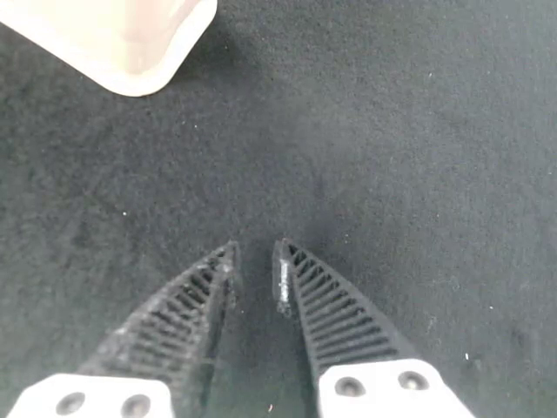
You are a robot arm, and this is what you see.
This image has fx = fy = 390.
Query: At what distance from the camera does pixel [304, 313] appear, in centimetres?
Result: 10.2 cm
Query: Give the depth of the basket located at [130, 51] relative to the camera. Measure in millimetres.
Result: 164 mm
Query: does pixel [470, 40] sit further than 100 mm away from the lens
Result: yes
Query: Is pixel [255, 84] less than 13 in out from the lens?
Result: yes
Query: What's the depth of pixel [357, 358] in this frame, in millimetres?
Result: 88 mm
